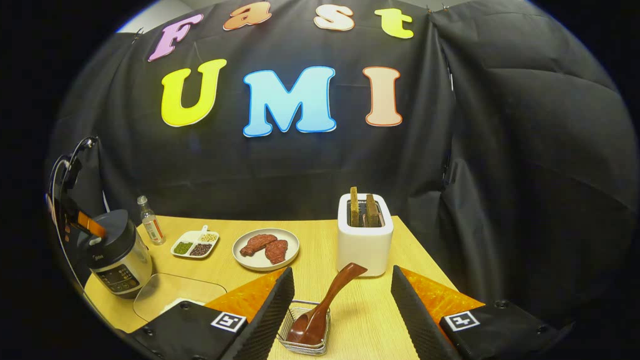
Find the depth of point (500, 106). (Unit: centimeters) Roughly 49.6 cm
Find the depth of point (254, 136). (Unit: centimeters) Roughly 79.6 cm
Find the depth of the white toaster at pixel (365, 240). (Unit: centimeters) Roughly 39.8 cm
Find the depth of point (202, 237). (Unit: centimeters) Roughly 60.6 cm
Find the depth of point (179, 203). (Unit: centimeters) Roughly 82.4 cm
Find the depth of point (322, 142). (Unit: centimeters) Roughly 83.8 cm
